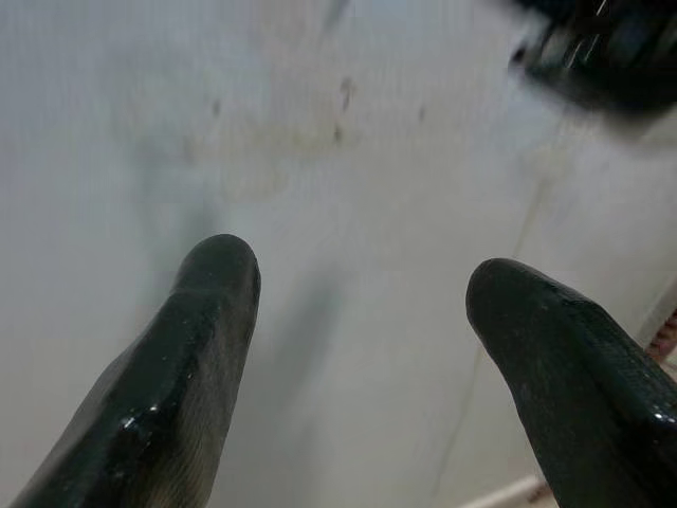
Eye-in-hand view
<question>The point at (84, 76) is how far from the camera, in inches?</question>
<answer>7.6 in from the camera.</answer>
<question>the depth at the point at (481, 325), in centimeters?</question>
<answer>Roughly 10.2 cm from the viewpoint.</answer>
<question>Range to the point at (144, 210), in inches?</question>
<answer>About 9.5 in.</answer>
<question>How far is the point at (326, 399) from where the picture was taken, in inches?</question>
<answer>Estimated at 16.2 in.</answer>
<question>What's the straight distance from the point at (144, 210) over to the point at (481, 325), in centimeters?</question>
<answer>That's roughly 20.5 cm.</answer>
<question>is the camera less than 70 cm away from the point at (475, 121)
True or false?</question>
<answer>True</answer>
